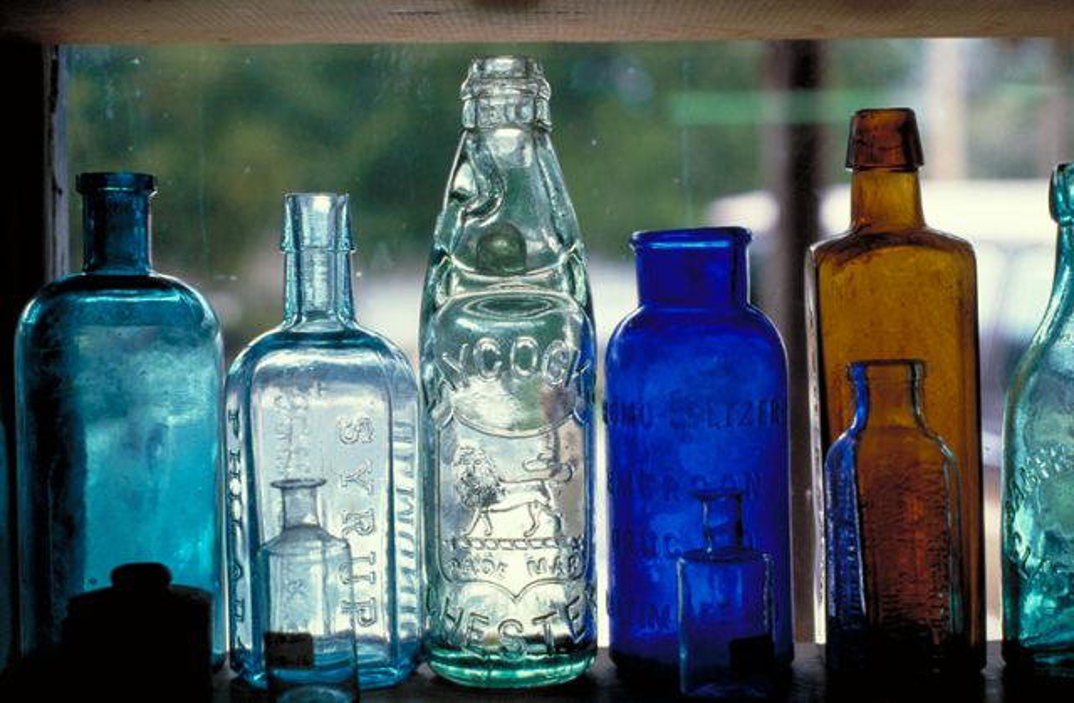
1. Depth of pixel x=7, y=475 from the viewer?
0.794 m
2. Work out how far the amber glass bottle @ x=901, y=321 is from the camera's viewpoint.
0.781 m
3. Give me the depth of the clear glass codd bottle @ x=507, y=400.
0.776 m
4. Depth to pixel x=651, y=304, please.
0.786 m
